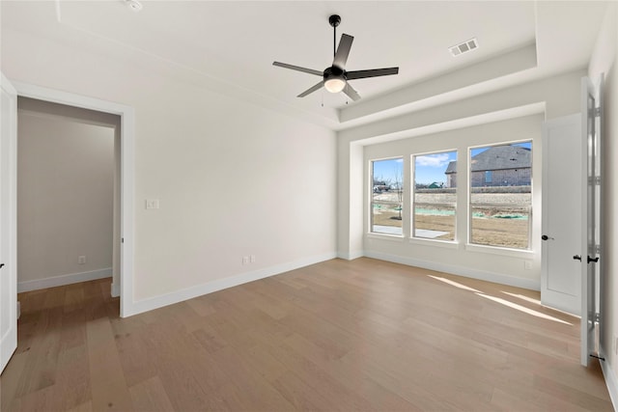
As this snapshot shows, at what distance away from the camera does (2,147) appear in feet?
6.75

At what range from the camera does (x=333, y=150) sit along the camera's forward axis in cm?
596

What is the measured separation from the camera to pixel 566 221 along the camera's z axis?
3.00m

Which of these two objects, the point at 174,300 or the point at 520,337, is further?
the point at 174,300

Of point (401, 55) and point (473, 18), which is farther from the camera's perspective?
point (401, 55)

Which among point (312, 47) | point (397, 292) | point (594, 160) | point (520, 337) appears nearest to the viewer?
point (594, 160)

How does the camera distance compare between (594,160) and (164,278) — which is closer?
(594,160)

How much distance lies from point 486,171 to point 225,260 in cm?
470

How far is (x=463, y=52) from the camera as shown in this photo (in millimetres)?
3160

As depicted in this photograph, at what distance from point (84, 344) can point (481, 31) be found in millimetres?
5169

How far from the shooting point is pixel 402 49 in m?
3.11

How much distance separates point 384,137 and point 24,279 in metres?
6.55

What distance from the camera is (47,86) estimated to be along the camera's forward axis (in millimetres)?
2594

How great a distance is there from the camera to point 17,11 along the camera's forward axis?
87.1 inches

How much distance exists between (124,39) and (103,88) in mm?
610

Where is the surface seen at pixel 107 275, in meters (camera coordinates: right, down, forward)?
(-3.61, 1.25, 4.57)

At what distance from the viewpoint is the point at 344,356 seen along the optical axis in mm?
2260

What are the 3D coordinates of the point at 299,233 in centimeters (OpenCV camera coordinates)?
(-19, 55, 518)

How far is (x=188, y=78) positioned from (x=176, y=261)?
2505 millimetres

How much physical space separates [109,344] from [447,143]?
225 inches

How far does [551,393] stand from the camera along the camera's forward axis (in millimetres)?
1813

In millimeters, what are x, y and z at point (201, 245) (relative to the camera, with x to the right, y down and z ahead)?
(-1577, 580, 3729)

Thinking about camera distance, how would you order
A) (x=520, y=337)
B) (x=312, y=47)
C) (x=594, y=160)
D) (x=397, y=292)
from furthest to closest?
(x=397, y=292) → (x=312, y=47) → (x=520, y=337) → (x=594, y=160)
